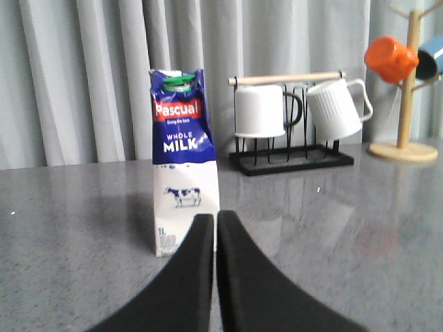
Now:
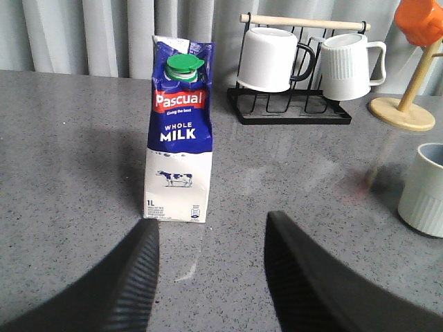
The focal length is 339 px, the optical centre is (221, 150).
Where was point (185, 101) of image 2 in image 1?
[183, 111]
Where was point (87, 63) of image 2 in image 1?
[96, 154]
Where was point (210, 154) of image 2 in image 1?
[215, 166]
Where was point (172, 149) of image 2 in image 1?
[176, 159]
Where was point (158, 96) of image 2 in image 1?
[157, 106]
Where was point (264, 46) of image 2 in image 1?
[253, 96]
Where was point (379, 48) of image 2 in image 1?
[359, 86]
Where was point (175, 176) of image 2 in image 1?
[183, 192]
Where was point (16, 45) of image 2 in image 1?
[30, 146]
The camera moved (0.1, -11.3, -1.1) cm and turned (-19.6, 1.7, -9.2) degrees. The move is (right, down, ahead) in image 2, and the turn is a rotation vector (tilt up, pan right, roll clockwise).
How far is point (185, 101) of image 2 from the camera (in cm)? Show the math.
Same point in image 1: (183, 111)
Lens distortion: small
With the camera's turn undone = (183, 111) rotated by (19.6, -1.7, 9.2) degrees = (186, -24)
Parallax in y = -24 − 101 = -125 px
Pixels from centre = -24 − 150 = -174 px
Depth = (focal length × move down − pixels from centre × move ahead) ÷ parallax = (339 × (-11.3) − (-174) × (-1.1)) ÷ (-125) = (-3830.7 − 191.4) ÷ (-125) = -4022.1 ÷ (-125) = 32.2 cm
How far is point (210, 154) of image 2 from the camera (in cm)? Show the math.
Same point in image 1: (215, 166)
Lens distortion: small
With the camera's turn undone = (215, 166) rotated by (19.6, -1.7, 9.2) degrees = (211, 45)
Parallax in y = 45 − 154 = -109 px
Pixels from centre = 45 − 150 = -105 px
Depth = (focal length × move down − pixels from centre × move ahead) ÷ parallax = (339 × (-11.3) − (-105) × (-1.1)) ÷ (-109) = (-3830.7 − 115.5) ÷ (-109) = -3946.2 ÷ (-109) = 36.2 cm
